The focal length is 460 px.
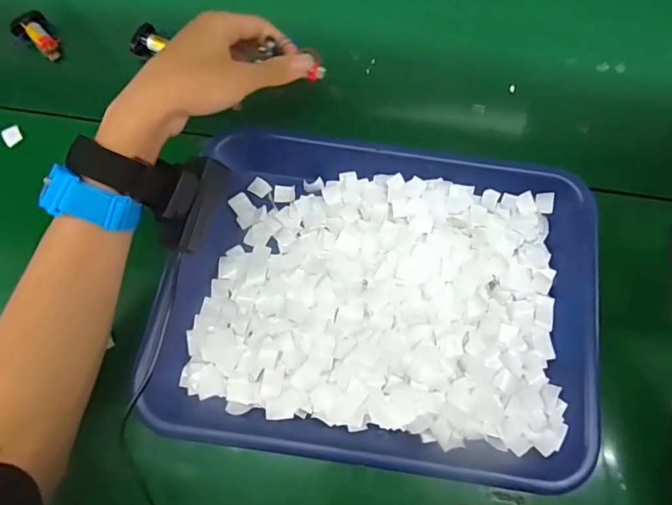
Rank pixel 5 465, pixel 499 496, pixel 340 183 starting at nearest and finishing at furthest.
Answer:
pixel 5 465, pixel 499 496, pixel 340 183

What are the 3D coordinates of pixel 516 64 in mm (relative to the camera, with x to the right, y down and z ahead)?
(229, -238, 557)

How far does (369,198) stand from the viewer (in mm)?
407

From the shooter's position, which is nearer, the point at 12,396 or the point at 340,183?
the point at 12,396

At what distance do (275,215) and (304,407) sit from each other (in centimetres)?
16.2

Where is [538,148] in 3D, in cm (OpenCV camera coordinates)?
(25.6, -13.2, 55.8)

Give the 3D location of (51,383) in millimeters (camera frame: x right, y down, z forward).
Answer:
(-179, 83, 317)

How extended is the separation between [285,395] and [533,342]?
7.88 inches

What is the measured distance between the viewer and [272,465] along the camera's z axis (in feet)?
1.210

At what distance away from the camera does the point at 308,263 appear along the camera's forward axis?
0.391m

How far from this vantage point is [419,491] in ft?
1.174

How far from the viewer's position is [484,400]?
0.353 m

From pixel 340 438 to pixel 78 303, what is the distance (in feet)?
0.659

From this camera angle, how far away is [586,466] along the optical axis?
0.313 metres

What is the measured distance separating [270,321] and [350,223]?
10.5 cm

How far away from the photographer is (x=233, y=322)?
0.388m

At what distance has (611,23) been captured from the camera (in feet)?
1.620

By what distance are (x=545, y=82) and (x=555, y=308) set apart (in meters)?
0.322

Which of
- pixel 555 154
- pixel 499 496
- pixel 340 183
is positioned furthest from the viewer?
pixel 555 154

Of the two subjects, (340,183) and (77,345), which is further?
(340,183)

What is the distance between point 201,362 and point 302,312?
0.086m

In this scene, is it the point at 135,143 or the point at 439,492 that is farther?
the point at 439,492

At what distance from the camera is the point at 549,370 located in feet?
1.166
